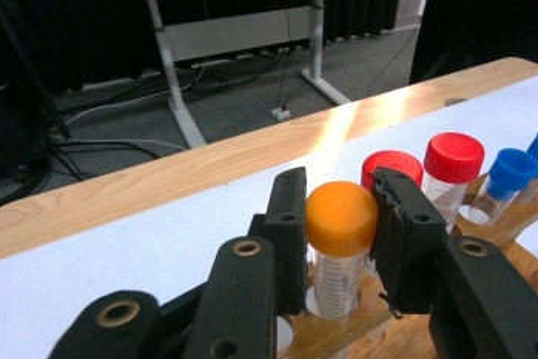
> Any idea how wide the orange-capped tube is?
Looks like 1.5 centimeters.
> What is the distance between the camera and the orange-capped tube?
That's 8.5 centimeters.
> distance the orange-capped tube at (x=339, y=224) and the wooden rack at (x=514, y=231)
About 12.1 centimeters apart.
